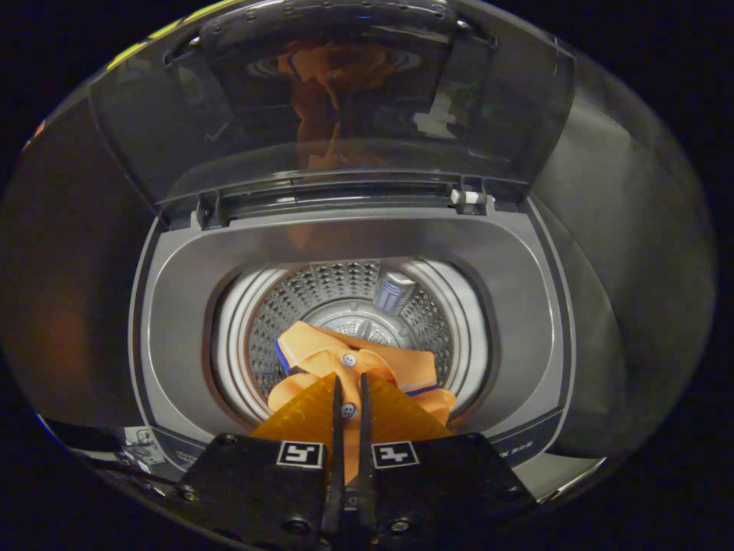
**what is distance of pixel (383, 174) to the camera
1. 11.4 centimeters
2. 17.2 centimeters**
2.

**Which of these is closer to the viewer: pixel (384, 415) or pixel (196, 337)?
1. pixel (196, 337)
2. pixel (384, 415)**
2.

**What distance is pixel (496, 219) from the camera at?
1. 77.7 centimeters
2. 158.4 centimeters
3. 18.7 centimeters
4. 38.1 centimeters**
3.

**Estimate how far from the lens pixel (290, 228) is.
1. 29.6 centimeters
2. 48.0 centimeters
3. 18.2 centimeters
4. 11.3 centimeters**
3.

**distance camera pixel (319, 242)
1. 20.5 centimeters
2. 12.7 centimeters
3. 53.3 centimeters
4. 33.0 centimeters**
1.

